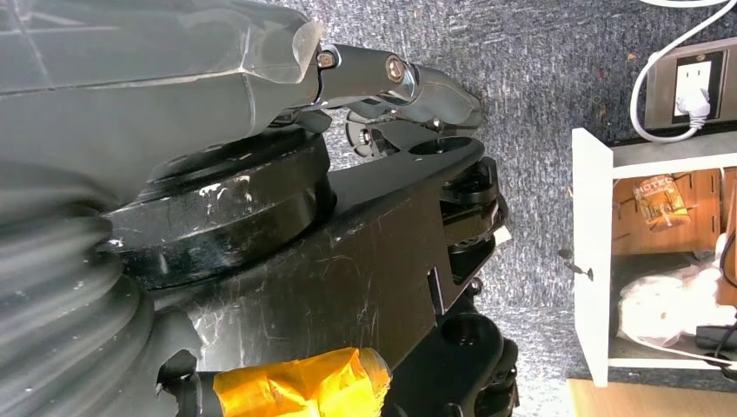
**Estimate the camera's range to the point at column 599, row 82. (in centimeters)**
55.3

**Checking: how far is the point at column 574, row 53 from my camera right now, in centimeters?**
54.8

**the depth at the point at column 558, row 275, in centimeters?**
70.0

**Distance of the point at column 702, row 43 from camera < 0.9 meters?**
yep

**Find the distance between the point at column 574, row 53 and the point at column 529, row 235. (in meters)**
0.310

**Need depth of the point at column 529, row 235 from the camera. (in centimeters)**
68.4

